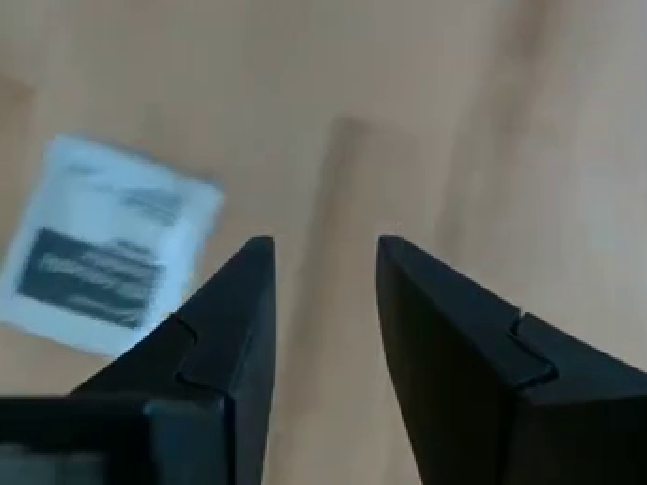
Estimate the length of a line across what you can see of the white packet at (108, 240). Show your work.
Real size ~ 5.7 cm
Endpoints: (69, 344), (141, 158)
Size in pixels = sqrt((141 - 69)**2 + (344 - 158)**2) = 199 px
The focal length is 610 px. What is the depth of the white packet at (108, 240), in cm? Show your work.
Depth = focal length * real size / size in pixels = 610 * 5.7 / 199 = 17.5 cm
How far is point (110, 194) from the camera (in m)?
0.177
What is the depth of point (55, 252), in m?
0.175
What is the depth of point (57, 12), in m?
0.174
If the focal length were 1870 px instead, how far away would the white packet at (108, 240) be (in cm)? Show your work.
Depth = focal length * real size / size in pixels = 1870 * 5.7 / 199 = 53.6 cm
